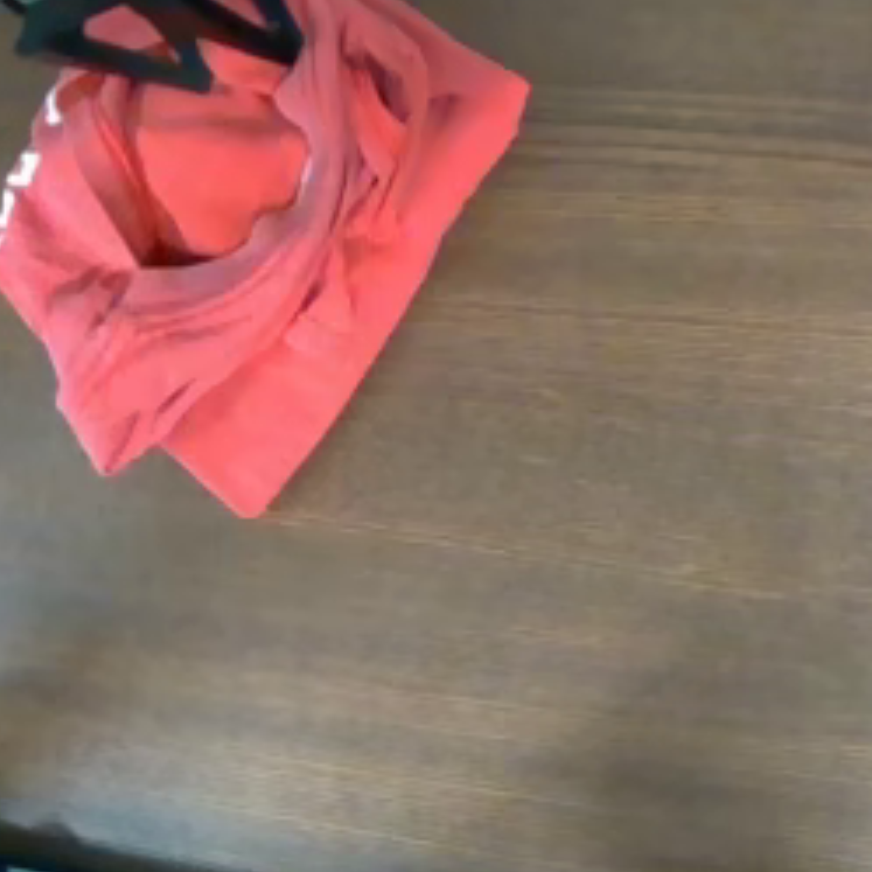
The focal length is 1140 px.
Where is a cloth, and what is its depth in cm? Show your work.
Pixel: (229, 218)
Edges: (50, 99), (390, 328)
Size in the image = sqrt((390 - 50)**2 + (328 - 99)**2) = 410 px
Actual size ~ 18.5 cm
Depth = focal length * actual size / size in the image = 1140 * 18.5 / 410 = 51.4 cm
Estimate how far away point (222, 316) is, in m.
0.455
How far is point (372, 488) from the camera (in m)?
0.488
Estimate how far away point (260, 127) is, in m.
0.475
